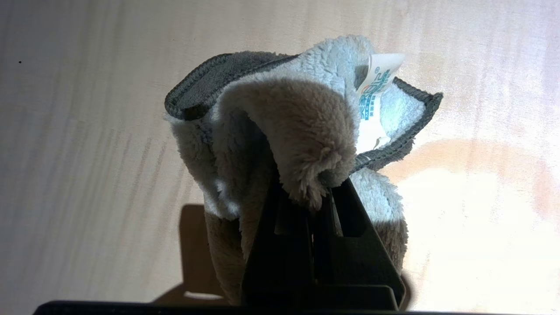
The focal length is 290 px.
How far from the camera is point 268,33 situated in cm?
15.2

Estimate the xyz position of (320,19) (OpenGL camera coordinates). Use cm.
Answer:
(2.1, 7.6, -15.0)

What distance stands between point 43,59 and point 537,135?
271 millimetres

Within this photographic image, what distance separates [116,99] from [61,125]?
0.120 feet

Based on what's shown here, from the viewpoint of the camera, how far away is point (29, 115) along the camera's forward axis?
16.3 cm

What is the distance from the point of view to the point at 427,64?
0.147m

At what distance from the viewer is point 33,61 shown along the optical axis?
6.39 inches

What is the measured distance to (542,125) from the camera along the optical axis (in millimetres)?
143

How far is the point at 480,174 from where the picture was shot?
146mm

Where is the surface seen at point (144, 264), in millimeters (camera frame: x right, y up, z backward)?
(-77, -57, -160)

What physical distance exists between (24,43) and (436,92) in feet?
0.754

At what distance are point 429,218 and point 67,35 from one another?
0.734 ft

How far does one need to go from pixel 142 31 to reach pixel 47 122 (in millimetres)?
76

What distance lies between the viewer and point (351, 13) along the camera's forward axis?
0.149m

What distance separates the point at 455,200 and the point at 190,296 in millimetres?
153

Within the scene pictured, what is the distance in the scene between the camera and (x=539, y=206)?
0.144 meters

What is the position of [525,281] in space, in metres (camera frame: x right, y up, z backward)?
(0.125, -0.061, -0.145)

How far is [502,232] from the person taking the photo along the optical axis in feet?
0.477
